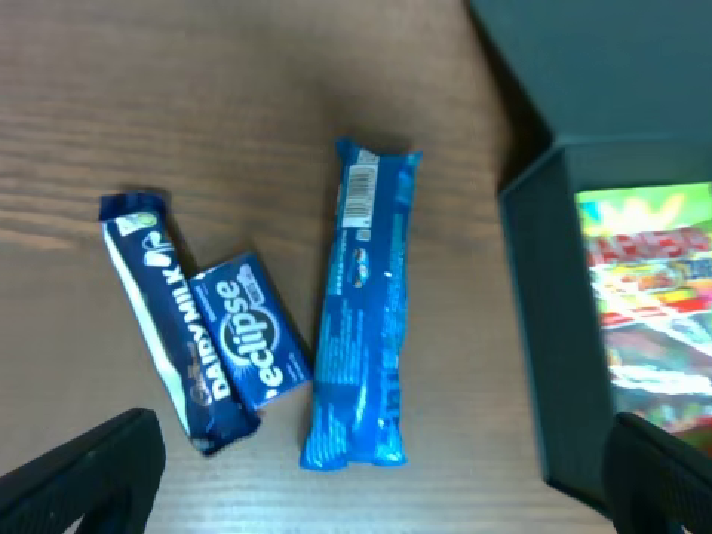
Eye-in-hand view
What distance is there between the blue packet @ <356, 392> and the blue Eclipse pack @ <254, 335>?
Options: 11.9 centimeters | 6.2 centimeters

6.2 centimeters

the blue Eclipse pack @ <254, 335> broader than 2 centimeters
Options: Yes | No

Yes

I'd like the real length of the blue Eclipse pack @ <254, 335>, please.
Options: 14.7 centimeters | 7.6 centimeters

7.6 centimeters

